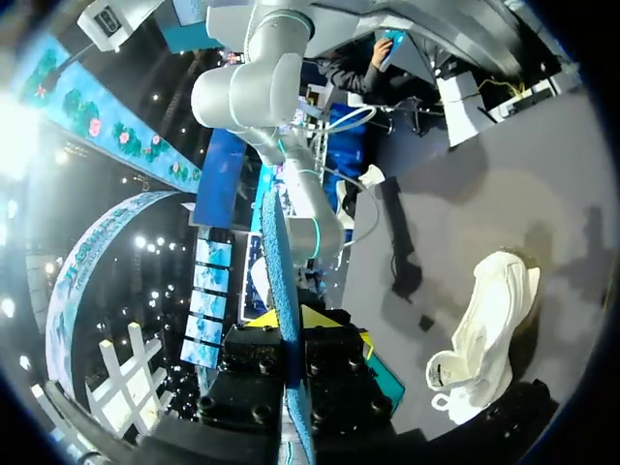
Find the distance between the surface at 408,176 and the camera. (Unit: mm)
approximately 552 millimetres
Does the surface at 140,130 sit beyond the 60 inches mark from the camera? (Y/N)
Y
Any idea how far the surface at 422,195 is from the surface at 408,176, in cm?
approximately 10.3 centimetres
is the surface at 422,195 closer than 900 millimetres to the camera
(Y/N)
Y
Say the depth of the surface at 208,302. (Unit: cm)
approximately 568.7 centimetres
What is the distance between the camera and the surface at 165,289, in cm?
approximately 491.1 centimetres
